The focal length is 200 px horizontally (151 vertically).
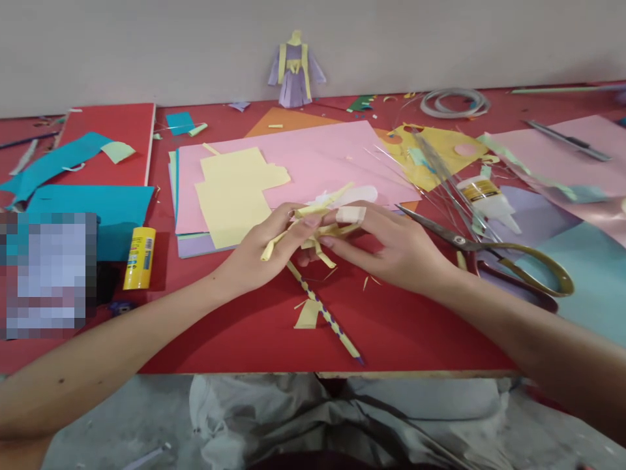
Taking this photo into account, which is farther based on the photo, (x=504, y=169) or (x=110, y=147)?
(x=504, y=169)

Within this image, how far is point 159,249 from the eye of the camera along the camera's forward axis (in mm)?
230

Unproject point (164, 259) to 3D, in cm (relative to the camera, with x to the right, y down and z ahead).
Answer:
(-18.6, 4.1, 22.5)

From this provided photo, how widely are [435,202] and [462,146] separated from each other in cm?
14.4

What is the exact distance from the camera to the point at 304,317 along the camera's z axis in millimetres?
223

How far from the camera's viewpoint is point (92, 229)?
195mm

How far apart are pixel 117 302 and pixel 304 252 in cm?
22.8

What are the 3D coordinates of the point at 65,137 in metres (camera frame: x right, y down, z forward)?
(-0.405, -0.216, 0.256)

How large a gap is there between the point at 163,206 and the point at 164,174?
0.250 feet

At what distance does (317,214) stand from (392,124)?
0.31 metres

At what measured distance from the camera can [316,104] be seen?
382mm

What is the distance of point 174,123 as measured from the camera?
320mm

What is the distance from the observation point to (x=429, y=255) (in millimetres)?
188

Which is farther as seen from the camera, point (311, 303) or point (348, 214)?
point (311, 303)

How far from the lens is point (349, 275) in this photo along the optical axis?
0.25m

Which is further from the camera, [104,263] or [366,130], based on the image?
[366,130]

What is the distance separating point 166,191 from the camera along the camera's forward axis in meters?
0.27

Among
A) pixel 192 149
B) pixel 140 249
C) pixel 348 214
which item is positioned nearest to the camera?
pixel 348 214

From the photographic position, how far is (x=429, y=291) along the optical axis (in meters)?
0.20

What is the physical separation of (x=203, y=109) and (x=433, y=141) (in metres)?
0.40

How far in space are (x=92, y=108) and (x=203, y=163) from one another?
10.89 inches

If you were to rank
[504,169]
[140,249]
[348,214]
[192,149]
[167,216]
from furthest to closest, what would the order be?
1. [504,169]
2. [192,149]
3. [167,216]
4. [140,249]
5. [348,214]

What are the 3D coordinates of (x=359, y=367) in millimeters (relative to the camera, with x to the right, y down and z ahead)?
(42, 170, 214)
